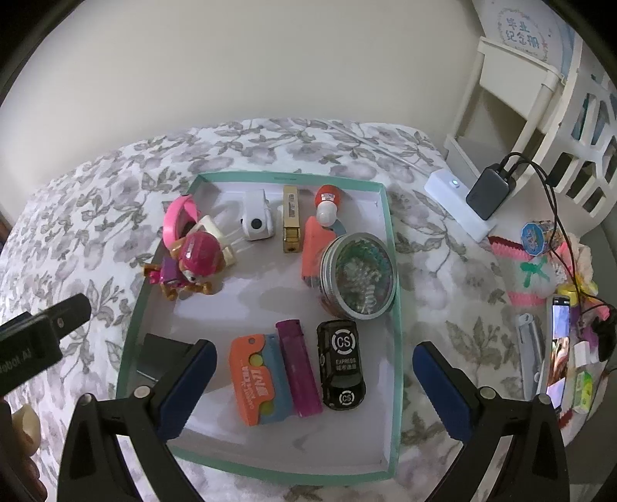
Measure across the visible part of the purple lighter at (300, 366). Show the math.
True size ~ 2.0 cm
Edges: (285, 371), (310, 364)
Apparent size = sqrt((310 - 285)**2 + (371 - 364)**2) = 26 px
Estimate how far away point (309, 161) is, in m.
0.32
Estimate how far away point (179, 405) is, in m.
0.07
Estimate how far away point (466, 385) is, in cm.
6.7
